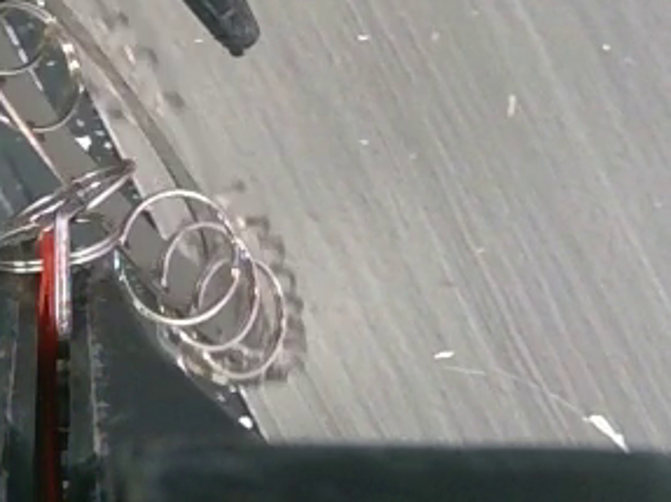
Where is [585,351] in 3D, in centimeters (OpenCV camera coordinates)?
(11.5, 4.7, 53.8)

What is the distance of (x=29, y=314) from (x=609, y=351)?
0.462 meters

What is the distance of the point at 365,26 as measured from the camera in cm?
49.0

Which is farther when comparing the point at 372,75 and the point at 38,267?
the point at 372,75

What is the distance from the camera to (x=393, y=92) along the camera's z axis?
1.635ft

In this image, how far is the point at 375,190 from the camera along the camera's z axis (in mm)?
506

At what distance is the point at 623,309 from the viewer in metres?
0.537

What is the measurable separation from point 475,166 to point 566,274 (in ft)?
0.224

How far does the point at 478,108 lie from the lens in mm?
507

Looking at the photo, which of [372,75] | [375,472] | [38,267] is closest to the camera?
[375,472]

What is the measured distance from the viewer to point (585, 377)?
54.0cm

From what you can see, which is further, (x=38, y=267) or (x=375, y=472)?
(x=38, y=267)

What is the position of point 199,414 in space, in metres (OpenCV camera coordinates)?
(-0.012, 0.014, 0.087)

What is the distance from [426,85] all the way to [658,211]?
0.125 m

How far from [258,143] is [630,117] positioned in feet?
0.570

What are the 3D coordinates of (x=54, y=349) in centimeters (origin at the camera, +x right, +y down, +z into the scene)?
(-2.8, 1.0, 10.0)

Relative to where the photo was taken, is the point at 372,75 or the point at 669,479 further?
the point at 372,75

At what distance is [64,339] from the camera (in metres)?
0.103

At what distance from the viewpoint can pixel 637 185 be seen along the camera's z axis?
1.725 ft

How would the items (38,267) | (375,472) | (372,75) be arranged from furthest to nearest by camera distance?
(372,75) > (38,267) > (375,472)

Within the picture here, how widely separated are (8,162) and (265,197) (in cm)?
12.6

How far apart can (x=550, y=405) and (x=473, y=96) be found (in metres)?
0.155

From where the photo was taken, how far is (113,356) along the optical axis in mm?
98
